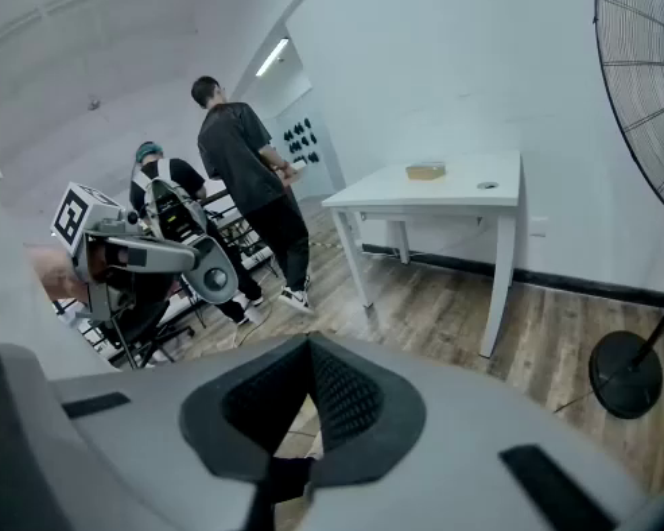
How far back is the spot at pixel (365, 76) relative to the spot at pixel (387, 210), as seen by the camera in inches? Digits only. 6
How far back is the spot at pixel (190, 76) relative to the spot at pixel (342, 228), as seen by the camera in inches? Digits only. 38
How far back is the spot at pixel (160, 99) relative to the spot at pixel (433, 116), as seen by the camera in inches? Digits only. 54
